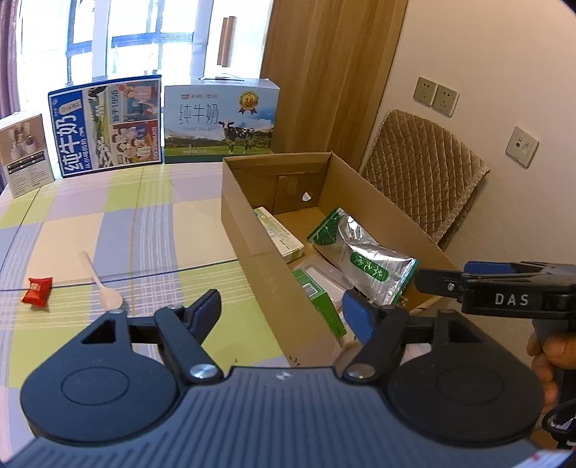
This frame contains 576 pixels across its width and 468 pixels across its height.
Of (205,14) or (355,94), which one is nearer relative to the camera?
(355,94)

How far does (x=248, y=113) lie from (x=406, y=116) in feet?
1.77

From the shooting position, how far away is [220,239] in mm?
458

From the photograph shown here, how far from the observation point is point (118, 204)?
471 millimetres

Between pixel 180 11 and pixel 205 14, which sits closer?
pixel 205 14

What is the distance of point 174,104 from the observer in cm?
52.6

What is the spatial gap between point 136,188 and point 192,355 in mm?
561

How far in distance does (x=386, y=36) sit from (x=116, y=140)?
91.4cm

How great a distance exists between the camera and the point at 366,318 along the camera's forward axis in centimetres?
10.7

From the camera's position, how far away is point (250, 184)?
46.1 centimetres

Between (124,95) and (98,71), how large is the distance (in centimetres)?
117.8

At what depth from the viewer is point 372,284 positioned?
0.37m

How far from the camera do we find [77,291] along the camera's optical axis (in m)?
0.31

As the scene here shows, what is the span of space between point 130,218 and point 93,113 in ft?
0.89

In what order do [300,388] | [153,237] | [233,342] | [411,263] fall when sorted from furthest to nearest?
1. [153,237]
2. [411,263]
3. [233,342]
4. [300,388]

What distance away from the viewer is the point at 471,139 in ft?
2.06

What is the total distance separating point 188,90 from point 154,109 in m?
0.09

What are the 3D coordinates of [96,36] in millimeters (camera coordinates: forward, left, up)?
(945, 1077, 1111)

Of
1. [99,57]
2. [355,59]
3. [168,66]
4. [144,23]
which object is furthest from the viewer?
[168,66]

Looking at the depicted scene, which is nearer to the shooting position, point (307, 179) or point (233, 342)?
point (233, 342)

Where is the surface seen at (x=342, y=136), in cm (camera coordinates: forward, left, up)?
(95.0, -22.0, 34.8)

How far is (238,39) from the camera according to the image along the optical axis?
775 mm

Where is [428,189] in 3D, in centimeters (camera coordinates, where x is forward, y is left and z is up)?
(73.6, -44.4, 12.4)
